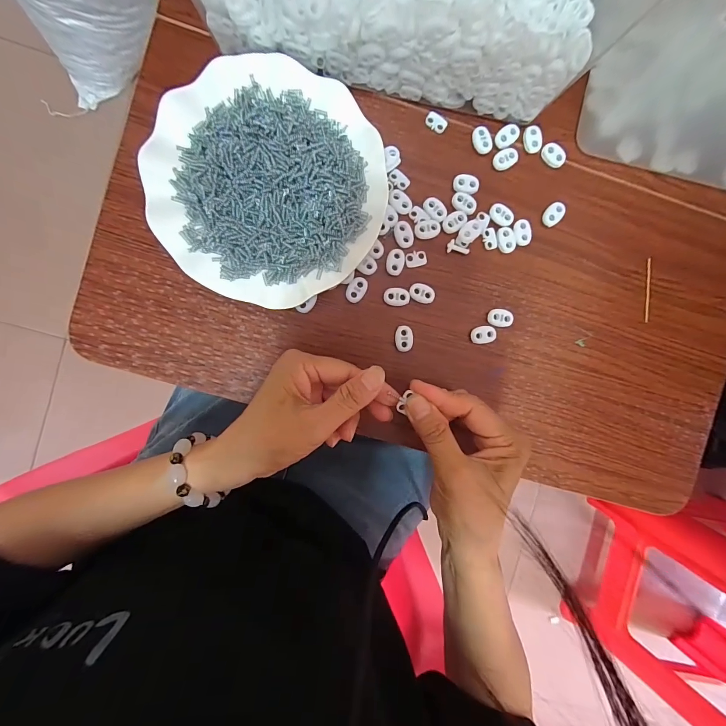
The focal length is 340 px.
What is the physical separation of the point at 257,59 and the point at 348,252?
0.528 ft

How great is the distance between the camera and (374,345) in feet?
0.987

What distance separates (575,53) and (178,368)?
37.8cm

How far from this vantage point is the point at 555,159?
303mm

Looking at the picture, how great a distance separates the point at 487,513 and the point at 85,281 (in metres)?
0.360

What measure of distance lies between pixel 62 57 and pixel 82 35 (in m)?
0.091

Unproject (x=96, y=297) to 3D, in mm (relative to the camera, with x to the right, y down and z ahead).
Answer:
(-223, -54, 284)

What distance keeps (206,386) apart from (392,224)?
21.4 cm

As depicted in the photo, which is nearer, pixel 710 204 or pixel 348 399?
pixel 348 399

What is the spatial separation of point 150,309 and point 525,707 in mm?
470

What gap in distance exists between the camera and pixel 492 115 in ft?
0.978

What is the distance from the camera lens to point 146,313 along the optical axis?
29.0cm

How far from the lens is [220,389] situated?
11.64 inches

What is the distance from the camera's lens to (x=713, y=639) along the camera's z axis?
0.850 metres

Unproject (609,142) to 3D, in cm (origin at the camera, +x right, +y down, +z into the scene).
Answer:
(22.0, -19.7, 30.4)

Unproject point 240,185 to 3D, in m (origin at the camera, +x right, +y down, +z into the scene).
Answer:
(-0.096, -0.140, 0.268)

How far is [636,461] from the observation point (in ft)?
1.067

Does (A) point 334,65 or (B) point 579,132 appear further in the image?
(B) point 579,132

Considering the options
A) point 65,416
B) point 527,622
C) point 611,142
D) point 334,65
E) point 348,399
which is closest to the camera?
point 348,399

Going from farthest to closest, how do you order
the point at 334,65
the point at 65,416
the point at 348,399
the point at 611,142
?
the point at 65,416, the point at 611,142, the point at 334,65, the point at 348,399

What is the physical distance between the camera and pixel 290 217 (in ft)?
0.912

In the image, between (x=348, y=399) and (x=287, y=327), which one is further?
(x=287, y=327)

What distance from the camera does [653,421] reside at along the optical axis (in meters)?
0.328
